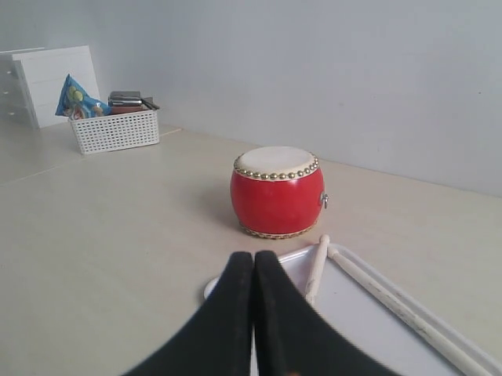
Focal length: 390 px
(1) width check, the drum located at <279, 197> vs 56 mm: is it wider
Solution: Yes.
